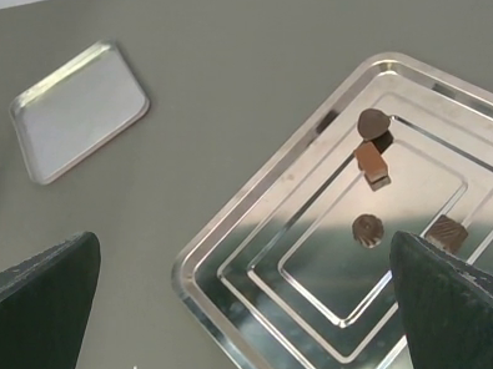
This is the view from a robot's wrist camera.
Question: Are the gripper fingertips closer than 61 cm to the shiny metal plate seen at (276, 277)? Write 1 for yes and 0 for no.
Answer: 1

